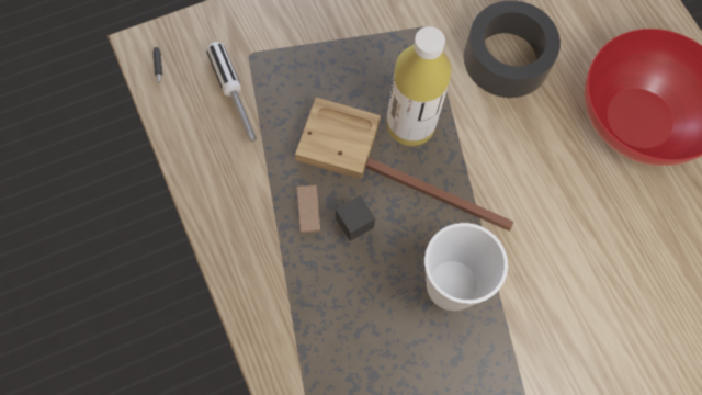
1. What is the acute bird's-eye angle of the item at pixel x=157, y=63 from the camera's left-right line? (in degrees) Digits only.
81
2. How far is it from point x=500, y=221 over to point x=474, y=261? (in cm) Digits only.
6.6
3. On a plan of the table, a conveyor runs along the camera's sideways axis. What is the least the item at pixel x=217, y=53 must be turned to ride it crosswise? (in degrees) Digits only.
27
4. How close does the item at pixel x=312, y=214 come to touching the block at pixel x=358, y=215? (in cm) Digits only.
1.8
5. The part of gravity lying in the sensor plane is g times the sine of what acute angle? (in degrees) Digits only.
20
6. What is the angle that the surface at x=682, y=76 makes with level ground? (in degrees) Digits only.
49
